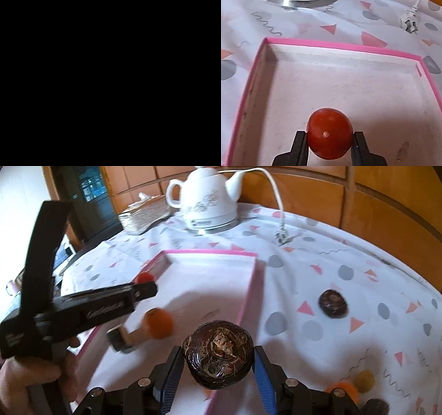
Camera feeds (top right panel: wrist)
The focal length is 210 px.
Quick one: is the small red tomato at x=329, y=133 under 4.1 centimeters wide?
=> yes
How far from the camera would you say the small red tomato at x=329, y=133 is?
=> 10.9 centimeters
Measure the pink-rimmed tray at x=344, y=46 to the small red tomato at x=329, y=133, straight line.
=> 13.8 centimeters
